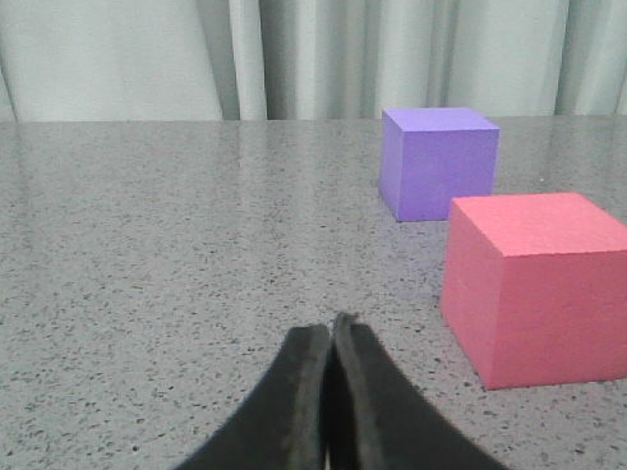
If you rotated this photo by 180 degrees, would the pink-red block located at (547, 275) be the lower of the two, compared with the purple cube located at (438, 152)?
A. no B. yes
A.
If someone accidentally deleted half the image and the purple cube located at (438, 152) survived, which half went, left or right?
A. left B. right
A.
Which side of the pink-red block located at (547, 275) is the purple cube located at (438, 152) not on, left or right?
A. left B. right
B.
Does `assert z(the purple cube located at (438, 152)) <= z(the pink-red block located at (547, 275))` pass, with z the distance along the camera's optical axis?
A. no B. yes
A.
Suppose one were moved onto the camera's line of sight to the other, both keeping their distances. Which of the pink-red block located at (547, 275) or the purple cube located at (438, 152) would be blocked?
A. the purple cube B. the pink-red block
A.
